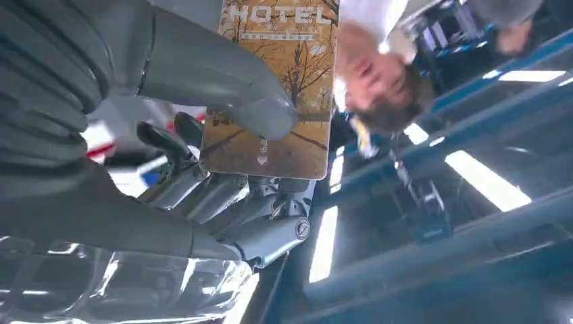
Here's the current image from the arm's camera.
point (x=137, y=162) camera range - 119.7 centimeters
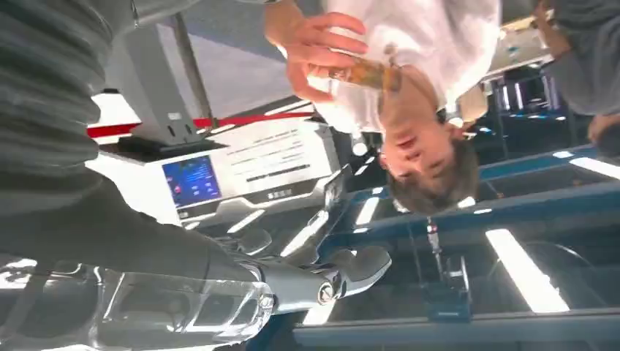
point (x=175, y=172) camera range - 907.0 centimeters
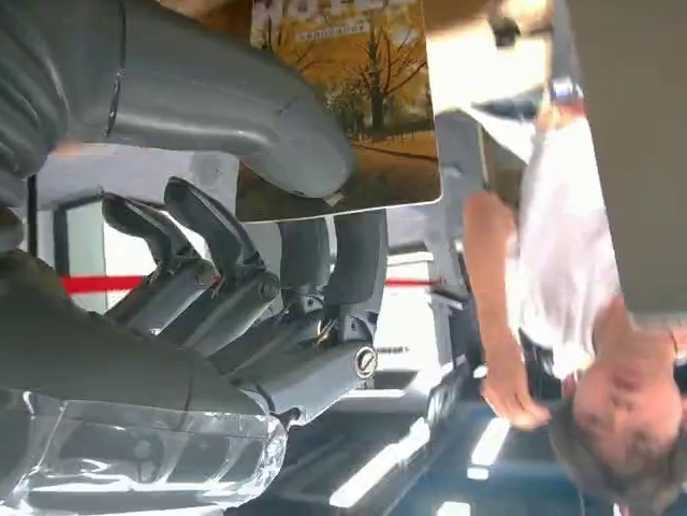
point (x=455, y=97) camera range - 52.4 centimeters
